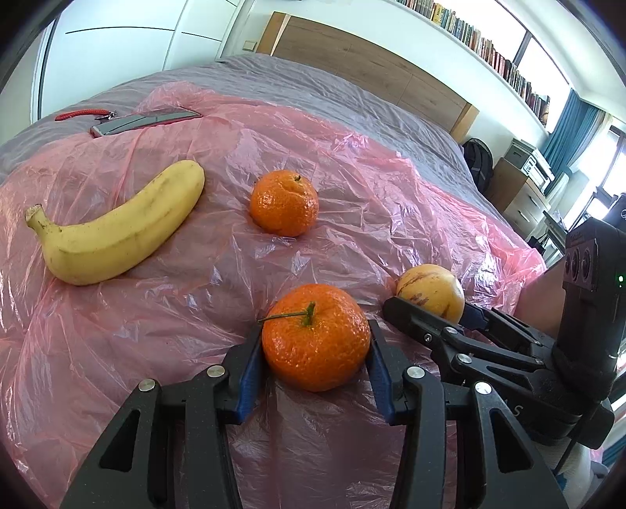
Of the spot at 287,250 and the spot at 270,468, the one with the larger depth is the spot at 287,250.
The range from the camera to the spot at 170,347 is 78 mm.
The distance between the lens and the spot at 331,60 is 1105 mm.
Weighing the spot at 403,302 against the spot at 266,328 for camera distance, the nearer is the spot at 266,328.
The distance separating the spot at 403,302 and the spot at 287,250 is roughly 75 mm.
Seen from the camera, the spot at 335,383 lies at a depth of 87 mm.
